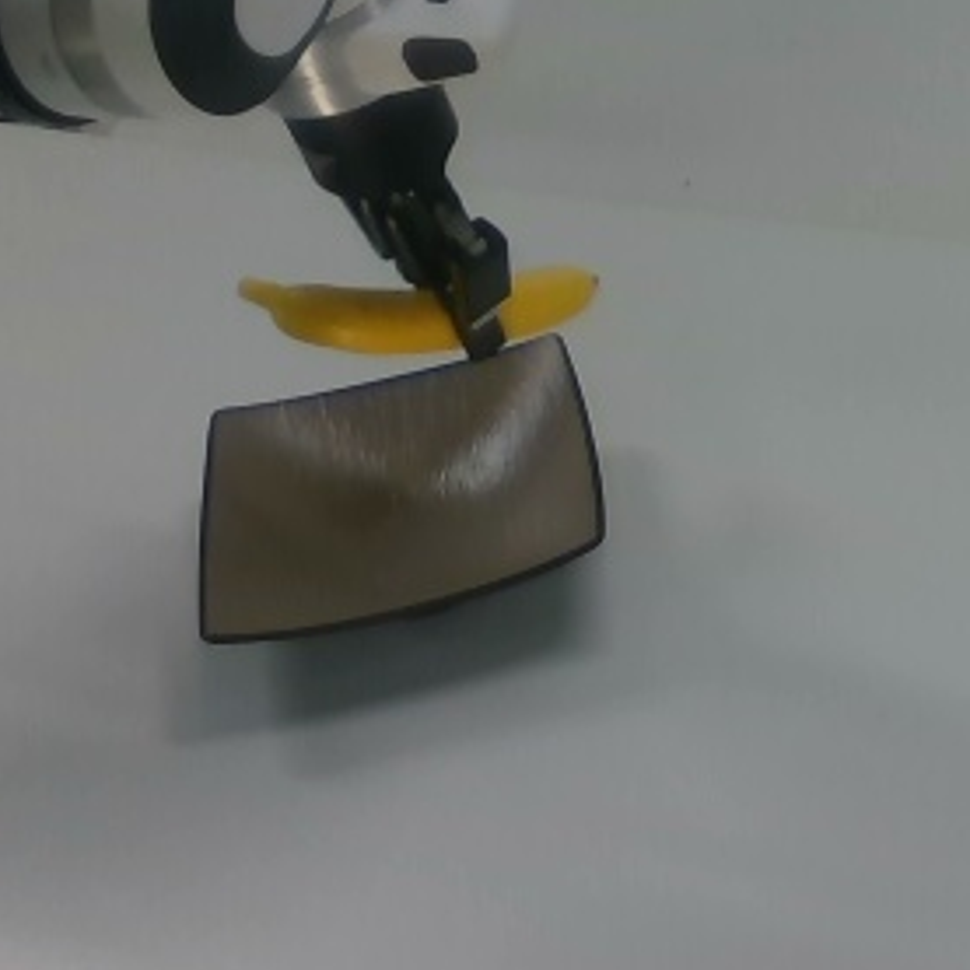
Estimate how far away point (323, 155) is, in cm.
98.7
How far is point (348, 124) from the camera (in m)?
0.971
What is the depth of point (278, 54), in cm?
85.6
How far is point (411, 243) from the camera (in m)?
1.035
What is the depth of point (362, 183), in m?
0.994
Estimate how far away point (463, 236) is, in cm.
101.0
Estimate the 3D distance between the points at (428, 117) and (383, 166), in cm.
3.1
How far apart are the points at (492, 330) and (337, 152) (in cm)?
14.3
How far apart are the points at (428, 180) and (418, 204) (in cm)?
1.3
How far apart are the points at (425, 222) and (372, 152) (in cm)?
4.7
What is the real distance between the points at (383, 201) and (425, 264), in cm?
3.7
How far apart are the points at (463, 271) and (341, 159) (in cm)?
7.7
